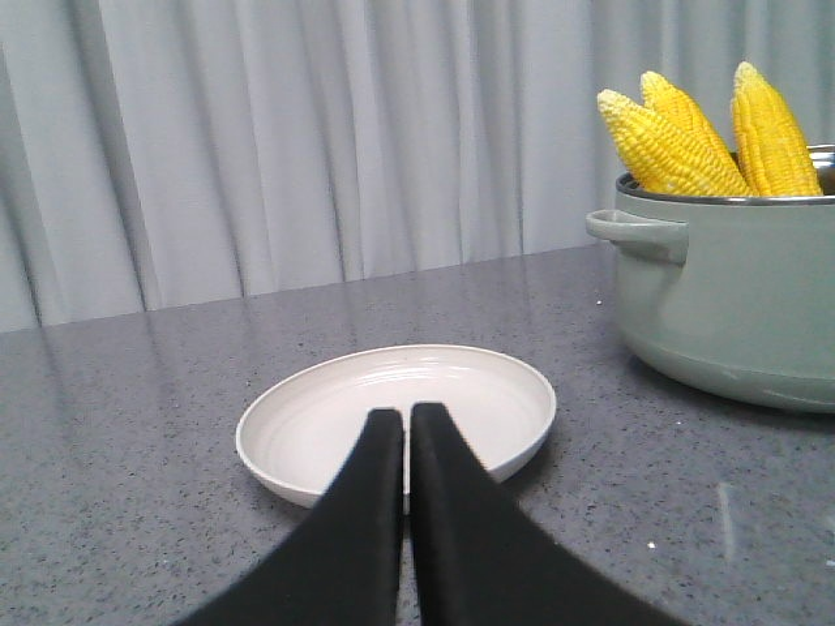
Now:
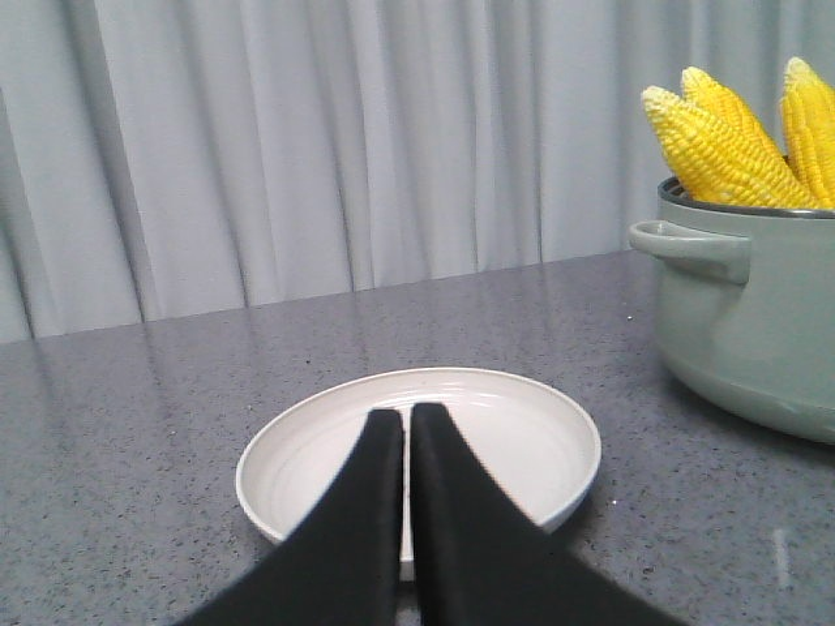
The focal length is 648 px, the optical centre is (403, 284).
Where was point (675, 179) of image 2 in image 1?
[629, 173]
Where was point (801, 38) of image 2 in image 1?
[767, 37]
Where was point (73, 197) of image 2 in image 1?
[79, 192]
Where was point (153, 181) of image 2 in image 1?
[154, 178]
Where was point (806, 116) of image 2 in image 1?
[753, 116]
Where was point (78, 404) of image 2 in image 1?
[88, 383]
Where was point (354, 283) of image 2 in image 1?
[345, 274]
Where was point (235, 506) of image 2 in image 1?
[235, 464]
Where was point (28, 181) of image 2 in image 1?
[36, 178]
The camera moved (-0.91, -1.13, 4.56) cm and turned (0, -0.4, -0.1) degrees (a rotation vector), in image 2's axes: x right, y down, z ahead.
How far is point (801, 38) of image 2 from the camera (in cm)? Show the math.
Match in image 1: (767, 37)
Lens distortion: small
With the camera's turn undone = (767, 37) rotated by (0, 0.4, 0.1) degrees = (773, 37)
Parallax in x = 773 - 801 = -28 px
Pixels from centre = 773 - 403 = 370 px
Depth = (focal length · move right - pixels from centre · move ahead) / parallax = (648 · (-0.91) - 370 · 4.56) / (-28) = (-589.68 - 1687.2) / (-28) = -2276.88 / (-28) = 81.3 cm
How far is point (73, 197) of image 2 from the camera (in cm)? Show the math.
Match in image 1: (79, 192)
Lens distortion: small
With the camera's turn undone = (79, 192) rotated by (0, 0.4, 0.1) degrees = (85, 192)
Parallax in x = 85 - 73 = 12 px
Pixels from centre = 85 - 403 = -318 px
Depth = (focal length · move right - pixels from centre · move ahead) / parallax = (648 · (-0.91) - (-318) · 4.56) / 12 = (-589.68 - (-1450.08)) / 12 = 860.4 / 12 = 71.7 cm
